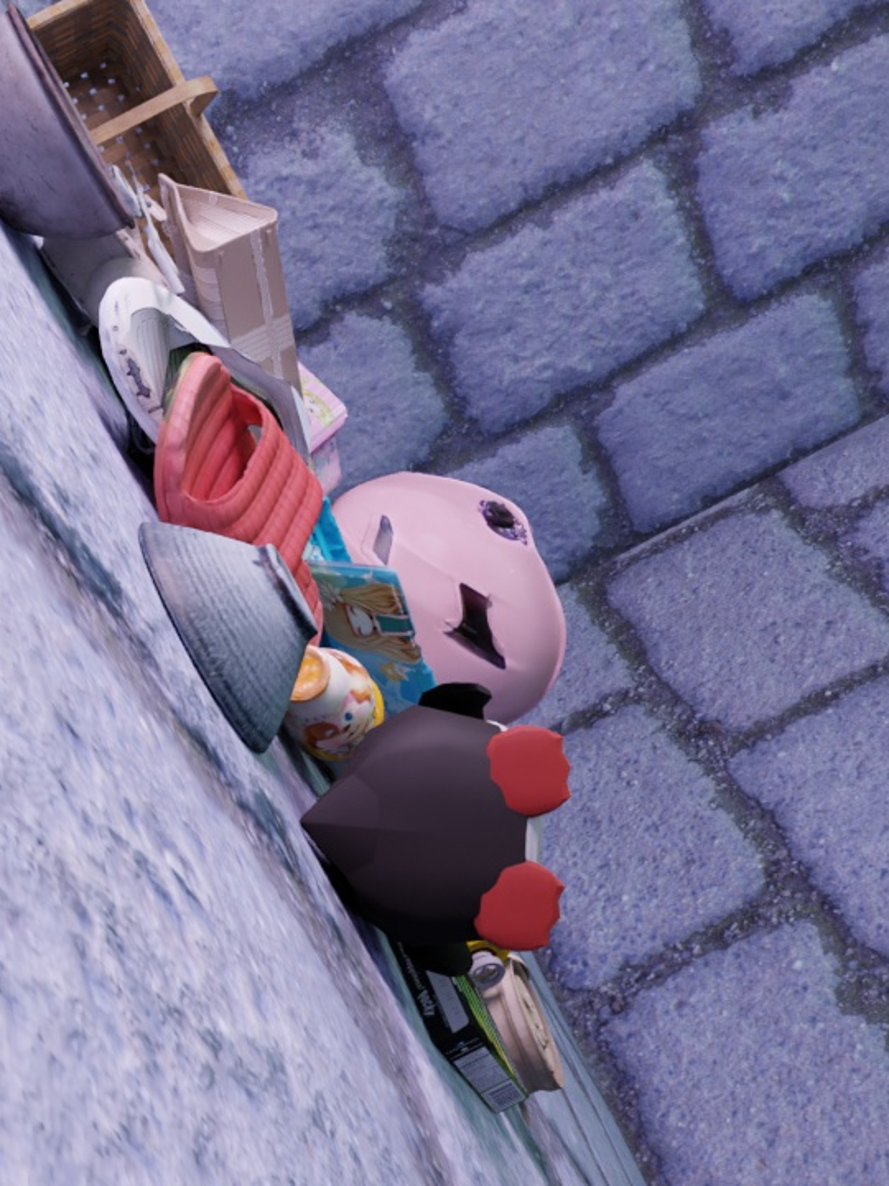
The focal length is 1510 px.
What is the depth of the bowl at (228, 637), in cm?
79.2
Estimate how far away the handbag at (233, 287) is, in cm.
109.5
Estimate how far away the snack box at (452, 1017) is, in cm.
94.0
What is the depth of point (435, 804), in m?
0.81
